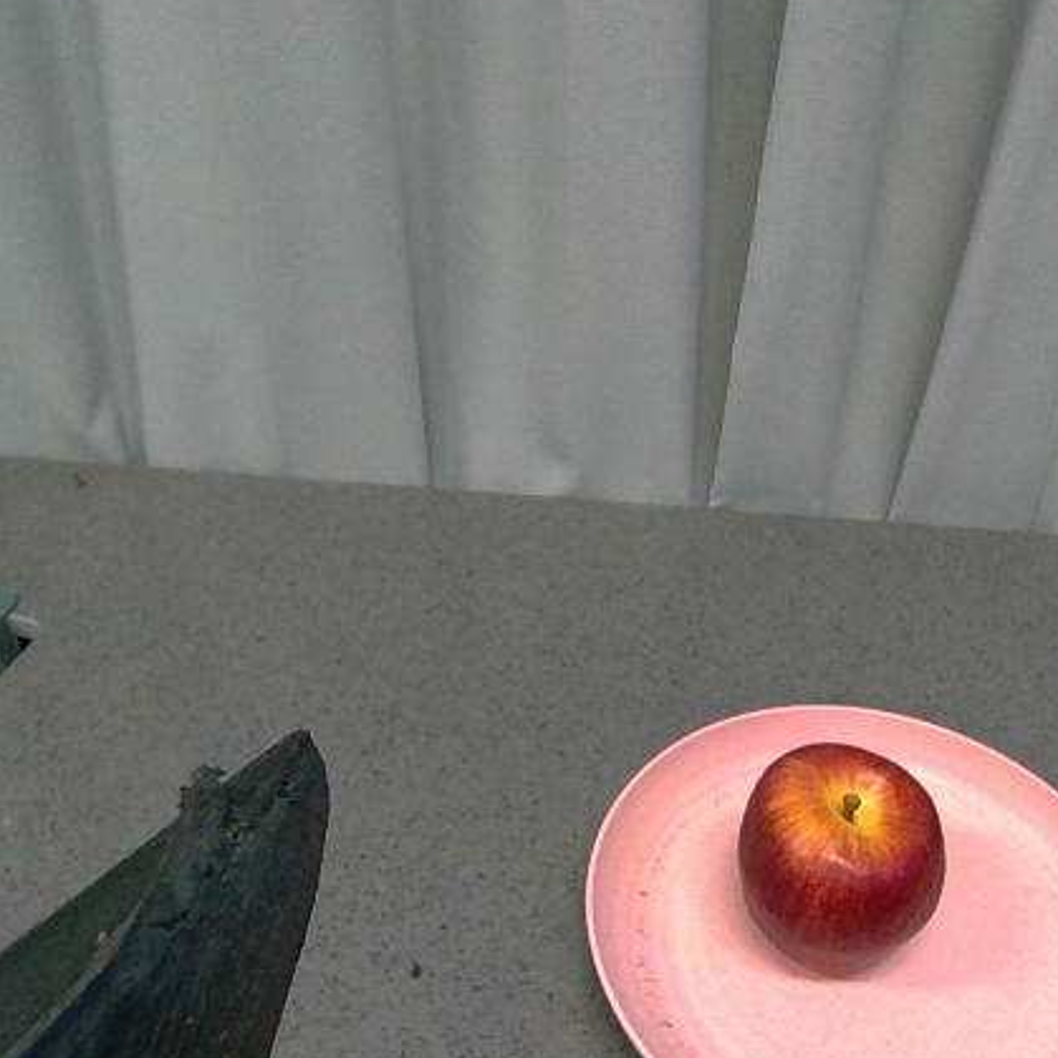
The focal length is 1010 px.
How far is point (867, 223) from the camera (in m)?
0.61
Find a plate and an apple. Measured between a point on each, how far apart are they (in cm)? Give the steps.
Plate: pixel (1006, 1044), depth ≈ 37.2 cm
Apple: pixel (842, 849), depth ≈ 36.1 cm
Gap in the image plane ≈ 9.9 cm
Depth gap = 37.2 − 36.1 = 1.1 cm
Distance = √(gap in the image plane² + depth gap²) = √(9.9² + 1.1²) = 10.0 cm
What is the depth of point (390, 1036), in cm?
36.8
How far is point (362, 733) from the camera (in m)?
0.51
